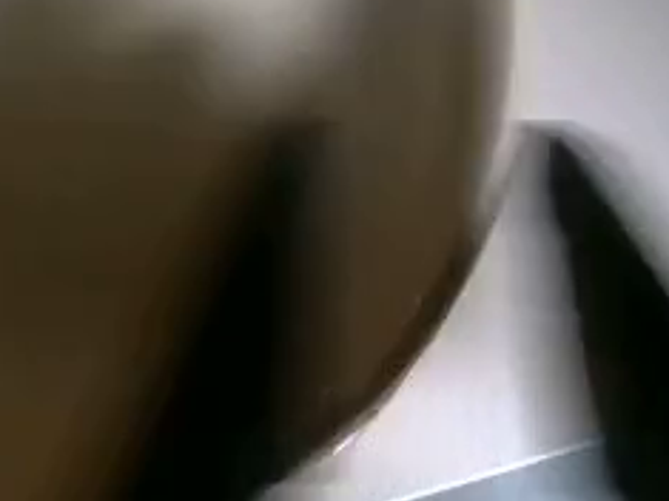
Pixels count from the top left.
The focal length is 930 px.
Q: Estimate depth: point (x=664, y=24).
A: 183 millimeters
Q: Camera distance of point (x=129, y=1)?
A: 164 millimeters
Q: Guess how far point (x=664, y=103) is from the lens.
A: 183 millimeters
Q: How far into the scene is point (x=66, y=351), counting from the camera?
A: 168 millimeters
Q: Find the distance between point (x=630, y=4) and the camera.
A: 184 millimeters
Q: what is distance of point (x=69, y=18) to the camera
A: 165 millimeters
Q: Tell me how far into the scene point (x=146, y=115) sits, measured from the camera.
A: 166 millimeters
